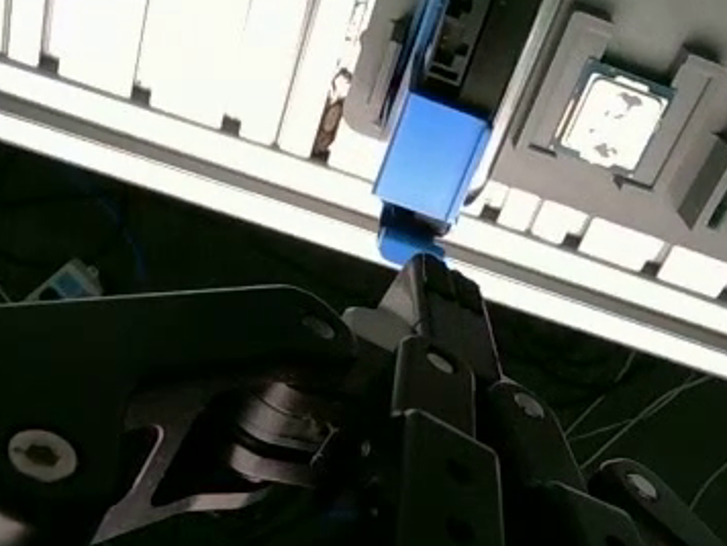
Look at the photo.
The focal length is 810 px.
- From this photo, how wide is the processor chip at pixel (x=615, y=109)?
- It's about 3.6 cm across.
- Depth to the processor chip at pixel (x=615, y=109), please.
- Depth: 31.5 cm.
